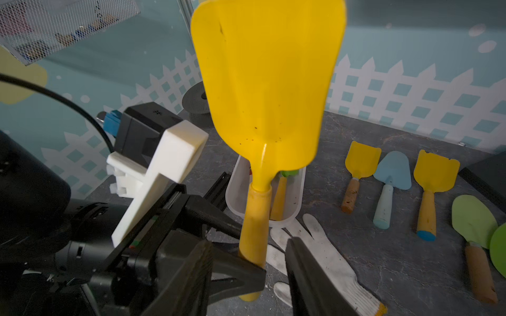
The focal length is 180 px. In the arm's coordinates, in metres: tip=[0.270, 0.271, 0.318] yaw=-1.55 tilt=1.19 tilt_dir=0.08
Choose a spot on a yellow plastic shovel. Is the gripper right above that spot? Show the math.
Yellow plastic shovel: pixel (268, 90)
Going straight down, the gripper lands at: (260, 272)
Offset right in the image ≈ 0.019 m
Offset up in the image ≈ 0.060 m
Image right, in the arm's axes = (cos(yaw), sin(yaw)) = (cos(-1.55), sin(-1.55)) = (0.021, -1.000)
Image up, in the arm's axes = (-sin(yaw), cos(yaw)) = (1.000, 0.021)
Move = offset right × image right + offset up × image up = 0.019 × (0.021, -1.000) + 0.060 × (1.000, 0.021) = (0.060, -0.018) m
Goal = tip + move = (0.270, 0.271) + (0.060, -0.018) = (0.330, 0.253) m
Length of the move = √(0.060² + (-0.018)²) = 0.063 m
Lined up (within 0.02 m)? 0.063 ≥ 0.02, so no
